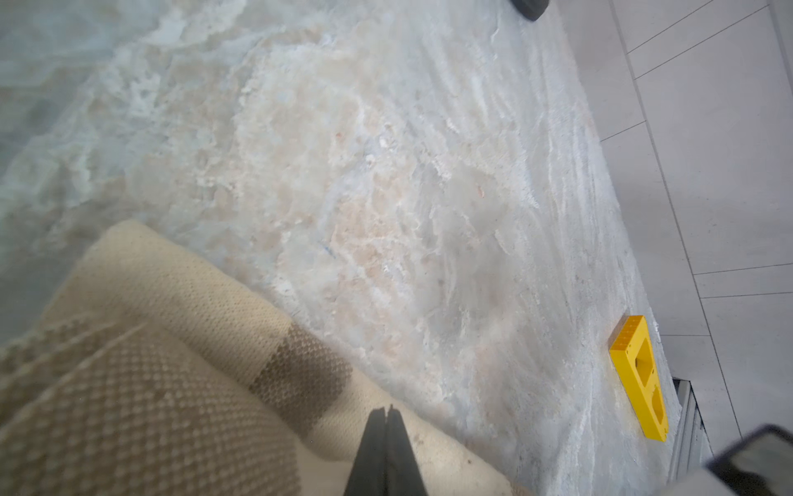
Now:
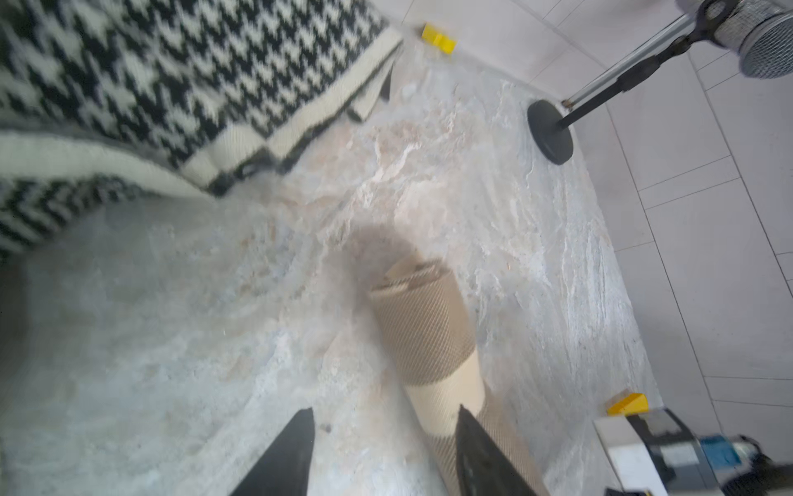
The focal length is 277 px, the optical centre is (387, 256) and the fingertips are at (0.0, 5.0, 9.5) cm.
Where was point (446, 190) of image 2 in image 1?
[357, 65]
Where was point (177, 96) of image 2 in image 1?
out of view
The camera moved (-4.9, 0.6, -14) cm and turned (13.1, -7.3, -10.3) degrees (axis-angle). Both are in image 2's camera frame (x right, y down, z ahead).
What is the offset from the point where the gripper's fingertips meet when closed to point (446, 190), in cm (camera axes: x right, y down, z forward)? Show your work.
In image 1: (357, 65)
Lens distortion: small
With the camera's turn undone = (357, 65) rotated by (-13.1, 7.3, 10.3) degrees = (419, 148)
Shift in y = 148 - 190 = -42 px
Pixels from centre = 148 - 256 = -108 px
Depth = (focal length * move down - pixels from centre * move ahead) / shift = (277 * 0.6 - (-108) * (-14)) / (-42) = (166.2 - 1512) / (-42) = -1345.8 / (-42) = 32.0 cm
Right of the camera ≈ 6.7 cm
Down from the camera ≈ -7.1 cm
Offset = (right, down, depth) - fingertips = (6.7, -7.1, 32.0) - (0.0, 5.0, 9.5) = (6.7, -12.1, 22.5) cm
Between the fingers? no
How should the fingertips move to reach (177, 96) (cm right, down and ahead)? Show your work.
In image 1: out of view, so can't triangulate
Depth by eye ≈ 15.3 cm
Right of the camera ≈ -11.6 cm
Down from the camera ≈ -8.3 cm
Offset = (right, down, depth) - fingertips = (-11.6, -8.3, 15.3) - (0.0, 5.0, 9.5) = (-11.6, -13.3, 5.8) cm
Between the fingers? no
